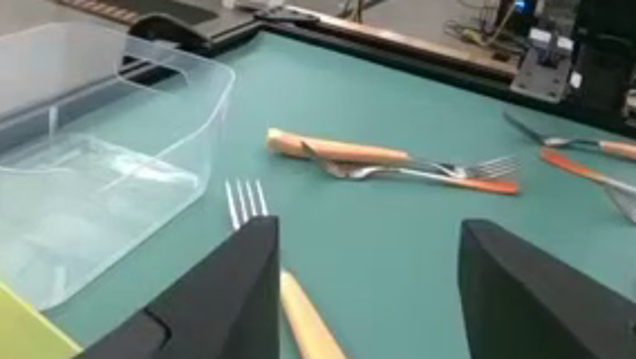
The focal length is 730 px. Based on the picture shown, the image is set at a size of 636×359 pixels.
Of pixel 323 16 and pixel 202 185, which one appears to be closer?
pixel 202 185

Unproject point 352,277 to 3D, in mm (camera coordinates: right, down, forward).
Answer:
(20, 55, 422)

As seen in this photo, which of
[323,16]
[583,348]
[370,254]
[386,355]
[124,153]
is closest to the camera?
[583,348]

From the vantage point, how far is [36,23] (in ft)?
10.561

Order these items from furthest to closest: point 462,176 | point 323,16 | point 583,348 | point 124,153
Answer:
point 323,16
point 462,176
point 124,153
point 583,348

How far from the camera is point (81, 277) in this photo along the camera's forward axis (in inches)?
14.25

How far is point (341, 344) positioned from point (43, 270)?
0.483 ft

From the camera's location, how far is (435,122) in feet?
2.150

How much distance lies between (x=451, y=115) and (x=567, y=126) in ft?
0.385

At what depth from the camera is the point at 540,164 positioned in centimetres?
61.3

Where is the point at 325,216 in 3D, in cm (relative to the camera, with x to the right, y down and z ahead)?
(0.5, 2.3, 47.8)

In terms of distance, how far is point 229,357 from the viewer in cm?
6.8

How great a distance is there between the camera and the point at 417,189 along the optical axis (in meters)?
0.533

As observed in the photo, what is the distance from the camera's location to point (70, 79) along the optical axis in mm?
510

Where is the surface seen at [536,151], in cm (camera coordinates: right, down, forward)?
(19.0, -2.5, 63.6)

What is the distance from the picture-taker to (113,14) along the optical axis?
11.452 feet

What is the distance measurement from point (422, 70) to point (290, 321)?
1.508 ft

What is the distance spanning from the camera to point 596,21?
0.690 meters

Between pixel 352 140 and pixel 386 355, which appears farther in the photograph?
pixel 352 140

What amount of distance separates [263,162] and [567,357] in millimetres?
465

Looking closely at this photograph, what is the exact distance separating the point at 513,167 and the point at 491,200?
0.072 metres

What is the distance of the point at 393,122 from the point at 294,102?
89mm

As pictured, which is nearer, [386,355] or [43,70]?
[386,355]
